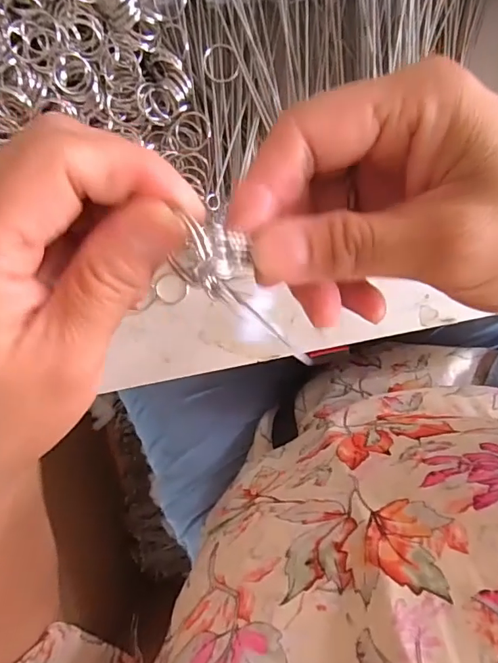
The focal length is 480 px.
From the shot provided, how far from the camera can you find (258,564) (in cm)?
22.3

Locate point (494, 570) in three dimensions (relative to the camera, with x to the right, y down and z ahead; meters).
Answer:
(0.090, 0.088, 0.178)

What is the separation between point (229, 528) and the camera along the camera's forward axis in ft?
0.850

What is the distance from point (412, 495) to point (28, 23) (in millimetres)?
355

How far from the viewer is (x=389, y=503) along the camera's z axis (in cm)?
22.2

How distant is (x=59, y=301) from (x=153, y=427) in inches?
12.79

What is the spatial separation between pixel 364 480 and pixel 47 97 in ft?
1.018

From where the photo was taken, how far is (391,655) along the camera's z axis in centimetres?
16.8

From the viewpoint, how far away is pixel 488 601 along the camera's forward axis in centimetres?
17.0

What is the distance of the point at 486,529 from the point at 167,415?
0.297m

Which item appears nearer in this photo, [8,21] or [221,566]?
[221,566]

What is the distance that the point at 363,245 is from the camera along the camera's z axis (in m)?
0.136

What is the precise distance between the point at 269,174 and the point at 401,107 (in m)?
0.040

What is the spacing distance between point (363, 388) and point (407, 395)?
0.151 ft

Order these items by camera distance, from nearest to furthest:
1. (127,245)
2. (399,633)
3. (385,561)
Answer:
(127,245), (399,633), (385,561)

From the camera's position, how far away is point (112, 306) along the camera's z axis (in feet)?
0.454

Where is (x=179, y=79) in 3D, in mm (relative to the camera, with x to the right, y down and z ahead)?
(-47, -169, 325)

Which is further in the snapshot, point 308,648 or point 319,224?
point 308,648

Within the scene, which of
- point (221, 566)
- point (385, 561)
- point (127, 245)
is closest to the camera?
point (127, 245)

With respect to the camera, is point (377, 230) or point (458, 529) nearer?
point (377, 230)

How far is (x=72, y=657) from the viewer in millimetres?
265

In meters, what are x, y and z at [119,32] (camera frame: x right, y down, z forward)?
(-0.084, -0.195, 0.314)

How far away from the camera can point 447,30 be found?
1.014 feet
